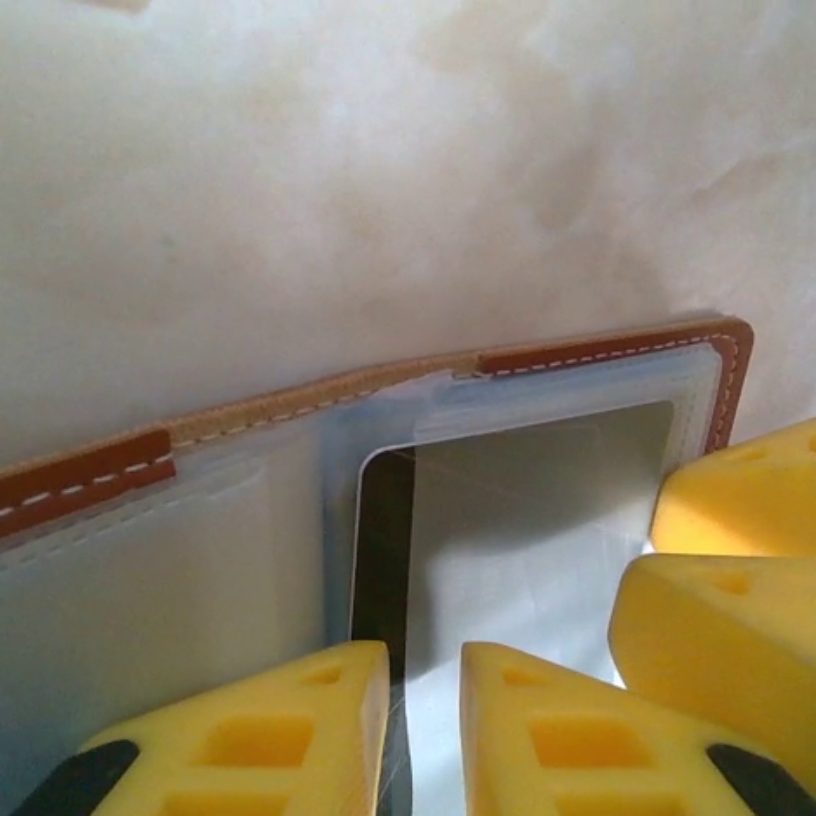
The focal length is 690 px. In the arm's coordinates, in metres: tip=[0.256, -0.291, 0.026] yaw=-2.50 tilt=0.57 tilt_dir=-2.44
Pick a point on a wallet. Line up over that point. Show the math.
Wallet: pixel (61, 595)
Where the gripper would land: (398, 647)
Offset right in the picture ≈ -0.040 m
Offset up in the picture ≈ 0.022 m
Picture right, in the arm's axes = (cos(yaw), sin(yaw)) = (cos(-2.50), sin(-2.50)) = (-0.801, -0.598)
Picture up, in the arm's axes = (-sin(yaw), cos(yaw)) = (0.598, -0.801)
Move = offset right × picture right + offset up × picture up = -0.040 × (-0.801, -0.598) + 0.022 × (0.598, -0.801) = (0.045, 0.006) m
Goal = tip + move = (0.256, -0.291) + (0.045, 0.006) = (0.301, -0.285) m
Distance to move = √(0.045² + 0.006²) = 0.045 m
Lined up before the move (within 0.02 m)? 0.045 ≥ 0.02, so no
